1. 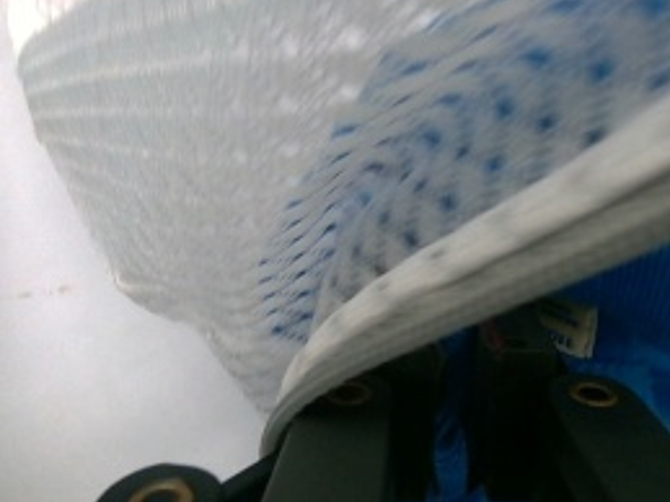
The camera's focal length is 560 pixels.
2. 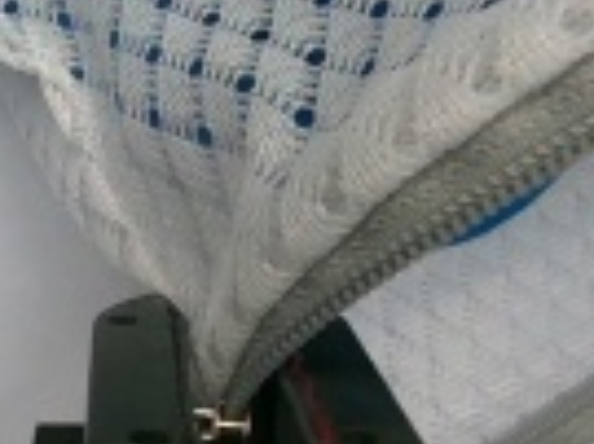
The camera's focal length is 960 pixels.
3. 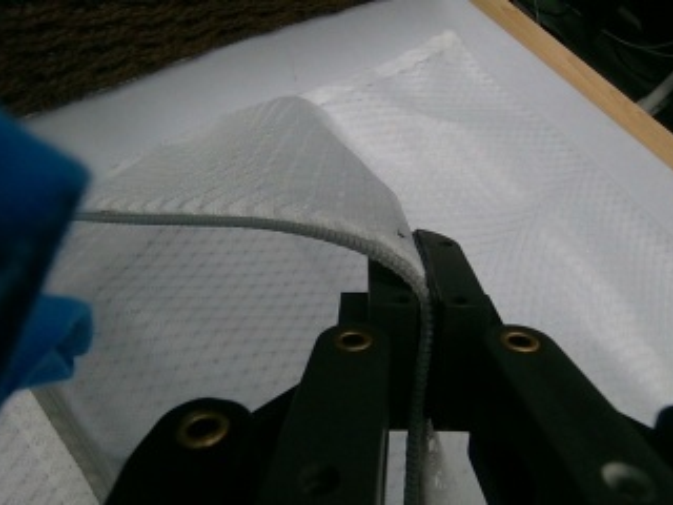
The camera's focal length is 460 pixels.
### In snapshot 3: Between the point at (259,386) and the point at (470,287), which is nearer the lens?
the point at (470,287)

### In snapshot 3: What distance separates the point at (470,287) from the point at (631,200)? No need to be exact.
around 25 centimetres

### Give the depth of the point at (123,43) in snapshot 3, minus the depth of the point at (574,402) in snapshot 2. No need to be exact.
8 centimetres

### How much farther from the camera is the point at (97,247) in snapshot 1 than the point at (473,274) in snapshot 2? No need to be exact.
5 centimetres

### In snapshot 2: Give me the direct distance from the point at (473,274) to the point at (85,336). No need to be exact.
around 6 centimetres

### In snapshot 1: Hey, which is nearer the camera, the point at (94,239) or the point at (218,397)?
the point at (218,397)

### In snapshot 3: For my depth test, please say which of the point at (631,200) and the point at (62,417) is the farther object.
the point at (631,200)

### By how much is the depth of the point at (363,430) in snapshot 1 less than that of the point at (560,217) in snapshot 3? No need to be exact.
19 centimetres

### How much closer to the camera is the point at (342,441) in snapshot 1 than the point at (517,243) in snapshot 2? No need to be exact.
9 centimetres

